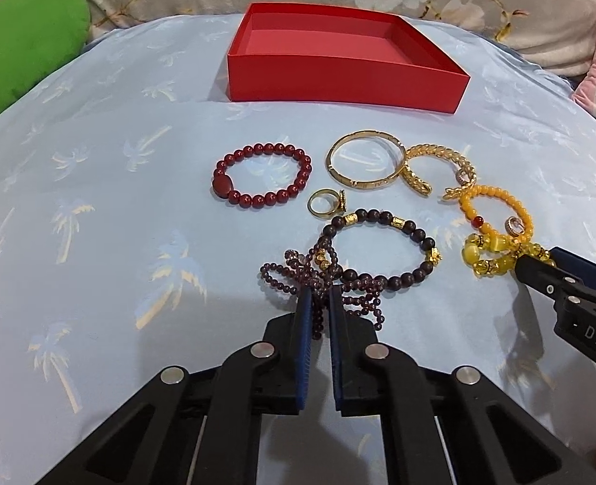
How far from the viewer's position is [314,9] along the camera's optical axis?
34.0cm

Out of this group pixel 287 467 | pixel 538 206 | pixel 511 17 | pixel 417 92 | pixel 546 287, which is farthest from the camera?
pixel 511 17

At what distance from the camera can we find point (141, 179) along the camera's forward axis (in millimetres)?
184

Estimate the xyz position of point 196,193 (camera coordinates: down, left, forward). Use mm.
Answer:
(-31, 65, 180)

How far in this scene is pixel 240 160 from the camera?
197 millimetres

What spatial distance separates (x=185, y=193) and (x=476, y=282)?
19.0 cm

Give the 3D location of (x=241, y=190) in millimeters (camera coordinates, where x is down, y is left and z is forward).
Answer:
(-33, 36, 184)

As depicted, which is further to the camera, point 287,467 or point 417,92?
point 417,92

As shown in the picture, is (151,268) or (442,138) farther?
(442,138)

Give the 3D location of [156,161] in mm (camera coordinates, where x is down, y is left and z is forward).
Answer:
(-57, 106, 194)

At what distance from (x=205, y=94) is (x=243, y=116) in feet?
0.19

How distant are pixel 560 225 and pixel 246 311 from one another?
0.859 ft

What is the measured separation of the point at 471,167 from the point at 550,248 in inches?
3.75

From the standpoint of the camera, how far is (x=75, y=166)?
0.19 meters

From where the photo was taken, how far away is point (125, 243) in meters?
0.16

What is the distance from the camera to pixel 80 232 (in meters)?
0.16

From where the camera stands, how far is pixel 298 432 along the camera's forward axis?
0.359 feet

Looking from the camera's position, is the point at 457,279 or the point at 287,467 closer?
the point at 287,467

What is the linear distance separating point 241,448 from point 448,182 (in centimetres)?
21.5

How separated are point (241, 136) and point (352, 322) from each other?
171 mm

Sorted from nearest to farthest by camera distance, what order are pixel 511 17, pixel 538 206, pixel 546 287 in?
pixel 546 287
pixel 538 206
pixel 511 17

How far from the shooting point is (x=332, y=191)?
0.18 m

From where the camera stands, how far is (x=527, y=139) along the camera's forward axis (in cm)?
26.0
